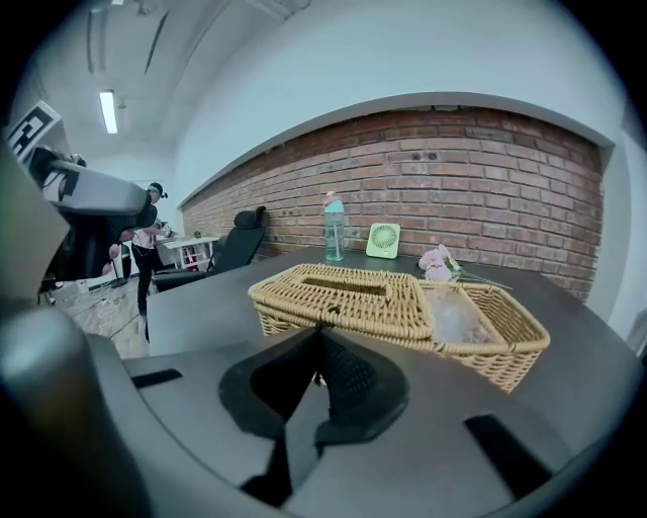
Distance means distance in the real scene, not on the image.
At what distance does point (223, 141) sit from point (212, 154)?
0.288m

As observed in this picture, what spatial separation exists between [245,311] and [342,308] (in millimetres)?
243

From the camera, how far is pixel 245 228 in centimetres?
105.9

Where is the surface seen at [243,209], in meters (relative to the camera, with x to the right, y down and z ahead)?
(-0.731, -0.417, 1.290)

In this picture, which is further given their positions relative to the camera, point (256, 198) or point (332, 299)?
point (256, 198)

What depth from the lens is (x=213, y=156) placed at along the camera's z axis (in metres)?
1.214

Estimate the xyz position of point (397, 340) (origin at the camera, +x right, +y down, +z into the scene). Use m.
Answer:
(0.066, 0.075, 0.116)

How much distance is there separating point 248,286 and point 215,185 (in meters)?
1.827

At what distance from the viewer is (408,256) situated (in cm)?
64.2

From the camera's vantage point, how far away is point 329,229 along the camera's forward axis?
0.605 metres

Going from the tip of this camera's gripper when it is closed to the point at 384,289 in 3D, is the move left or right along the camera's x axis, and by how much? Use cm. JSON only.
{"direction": "right", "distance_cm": 8.0}

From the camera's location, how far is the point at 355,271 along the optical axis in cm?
21.3

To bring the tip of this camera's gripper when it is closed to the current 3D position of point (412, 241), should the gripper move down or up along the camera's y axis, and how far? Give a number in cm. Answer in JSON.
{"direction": "up", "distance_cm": 11.5}

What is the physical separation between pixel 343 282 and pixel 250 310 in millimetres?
220

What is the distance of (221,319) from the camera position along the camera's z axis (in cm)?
25.6

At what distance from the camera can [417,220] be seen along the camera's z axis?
60.3cm

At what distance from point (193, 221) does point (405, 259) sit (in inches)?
131.39

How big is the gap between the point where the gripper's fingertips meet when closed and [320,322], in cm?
2.2

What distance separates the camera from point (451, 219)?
0.524 meters

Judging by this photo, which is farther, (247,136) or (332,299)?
(247,136)

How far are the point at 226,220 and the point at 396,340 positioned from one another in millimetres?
1847

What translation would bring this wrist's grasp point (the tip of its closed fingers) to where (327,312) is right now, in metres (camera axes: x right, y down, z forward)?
(0.011, -0.002, 0.024)

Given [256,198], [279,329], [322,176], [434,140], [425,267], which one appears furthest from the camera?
[256,198]

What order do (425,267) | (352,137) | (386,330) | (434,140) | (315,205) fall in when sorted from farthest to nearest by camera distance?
1. (315,205)
2. (352,137)
3. (434,140)
4. (425,267)
5. (386,330)

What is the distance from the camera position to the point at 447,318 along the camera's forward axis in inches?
4.66

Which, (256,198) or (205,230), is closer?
(256,198)

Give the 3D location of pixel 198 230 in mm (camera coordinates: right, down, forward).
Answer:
(-2141, -431, 2207)
